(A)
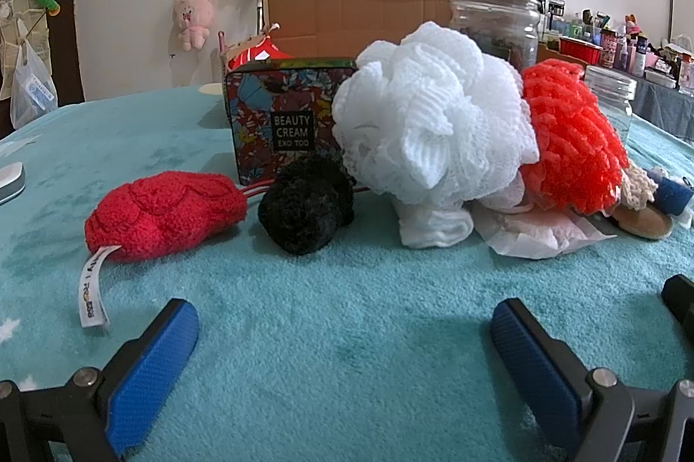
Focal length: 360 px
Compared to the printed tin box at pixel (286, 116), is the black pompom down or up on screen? Down
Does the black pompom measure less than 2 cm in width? Nope
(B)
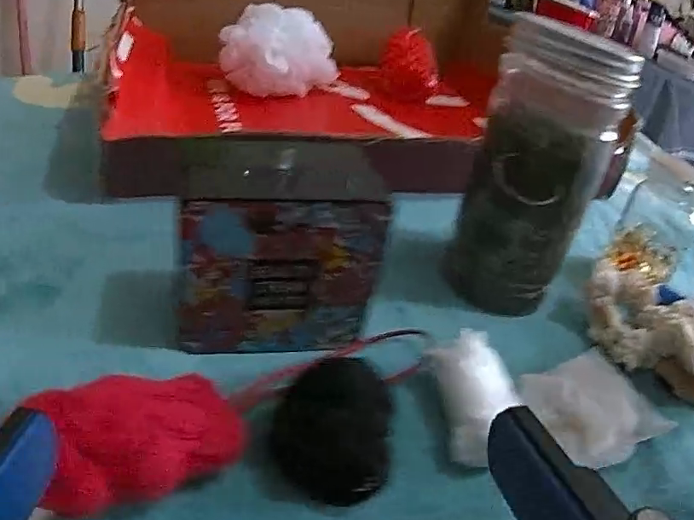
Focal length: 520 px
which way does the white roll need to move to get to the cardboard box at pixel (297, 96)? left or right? Left
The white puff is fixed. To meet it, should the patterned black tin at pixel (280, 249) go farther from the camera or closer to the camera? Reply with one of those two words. Farther
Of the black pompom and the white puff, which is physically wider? The white puff
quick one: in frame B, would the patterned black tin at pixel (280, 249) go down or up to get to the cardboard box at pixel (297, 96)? Up
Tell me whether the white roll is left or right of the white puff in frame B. Right
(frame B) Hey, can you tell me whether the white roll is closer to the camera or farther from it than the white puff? Closer
